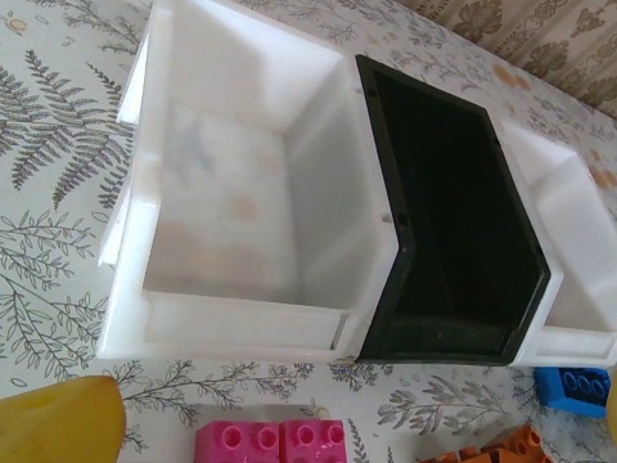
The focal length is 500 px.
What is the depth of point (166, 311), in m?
0.199
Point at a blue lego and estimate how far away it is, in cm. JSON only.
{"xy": [577, 391], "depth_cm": 35.7}
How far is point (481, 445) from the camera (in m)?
0.309
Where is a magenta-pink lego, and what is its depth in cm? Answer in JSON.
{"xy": [315, 462], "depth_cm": 22.5}
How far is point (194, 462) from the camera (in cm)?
21.3
